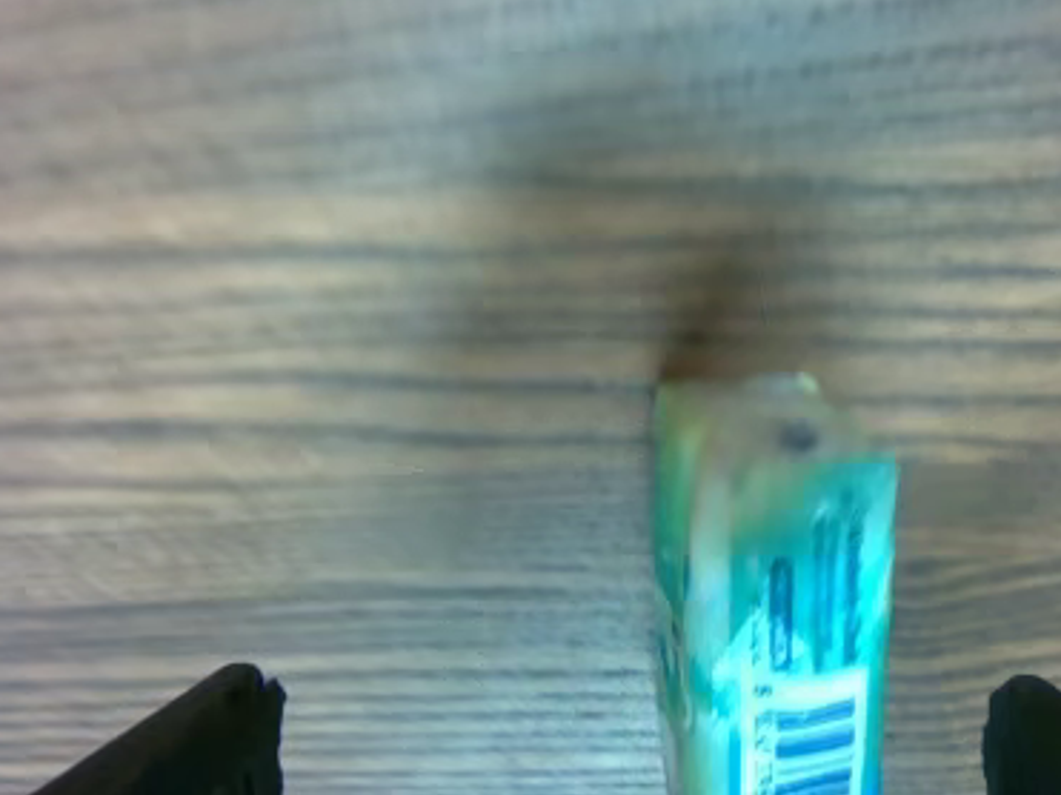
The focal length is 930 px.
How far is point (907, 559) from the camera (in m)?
0.165
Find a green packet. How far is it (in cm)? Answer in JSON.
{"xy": [770, 479], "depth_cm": 10.7}
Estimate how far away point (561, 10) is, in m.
0.146
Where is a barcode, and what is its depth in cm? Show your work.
Pixel: (810, 722)
Edge pixels: (757, 782), (860, 786)
Span in the image = √((860 - 757)² + (786 - 782)²) = 103 px
Actual span ≈ 1.3 cm
Depth = focal length · actual span / span in the image = 930 · 1.3 / 103 = 11.7 cm
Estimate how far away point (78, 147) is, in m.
0.151
